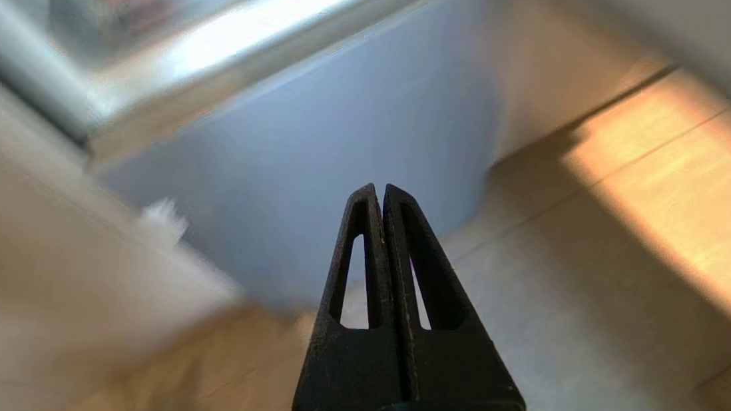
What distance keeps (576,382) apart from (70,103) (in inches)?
42.95

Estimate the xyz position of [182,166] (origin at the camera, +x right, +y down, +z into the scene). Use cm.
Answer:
(-22.1, -4.7, 50.9)

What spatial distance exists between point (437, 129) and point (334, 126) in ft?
0.709

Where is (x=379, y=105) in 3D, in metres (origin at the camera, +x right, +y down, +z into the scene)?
(0.019, -0.140, 0.607)

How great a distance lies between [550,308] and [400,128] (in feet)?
2.204

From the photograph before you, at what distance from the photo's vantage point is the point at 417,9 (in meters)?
0.513

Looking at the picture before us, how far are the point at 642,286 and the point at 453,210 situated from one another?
49.6cm

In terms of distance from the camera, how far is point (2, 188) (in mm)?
489

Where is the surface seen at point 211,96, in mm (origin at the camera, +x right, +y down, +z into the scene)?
(-175, -123, 481)

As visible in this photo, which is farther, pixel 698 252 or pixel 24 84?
pixel 698 252

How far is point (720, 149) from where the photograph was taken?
3.899 feet

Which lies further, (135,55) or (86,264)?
(86,264)

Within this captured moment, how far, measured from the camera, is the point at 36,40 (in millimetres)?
403

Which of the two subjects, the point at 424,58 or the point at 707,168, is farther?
the point at 707,168

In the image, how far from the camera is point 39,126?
0.453 meters

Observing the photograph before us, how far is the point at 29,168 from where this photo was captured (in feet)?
1.608

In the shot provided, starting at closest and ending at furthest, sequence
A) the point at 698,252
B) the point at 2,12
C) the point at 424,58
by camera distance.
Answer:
the point at 2,12, the point at 424,58, the point at 698,252

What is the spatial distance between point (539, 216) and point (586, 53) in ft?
1.401

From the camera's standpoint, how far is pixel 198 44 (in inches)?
18.60

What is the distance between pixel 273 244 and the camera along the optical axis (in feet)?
2.441

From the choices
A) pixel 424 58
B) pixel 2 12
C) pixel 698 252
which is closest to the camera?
pixel 2 12

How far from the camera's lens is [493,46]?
64.0 centimetres

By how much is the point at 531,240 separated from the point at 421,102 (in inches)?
25.96
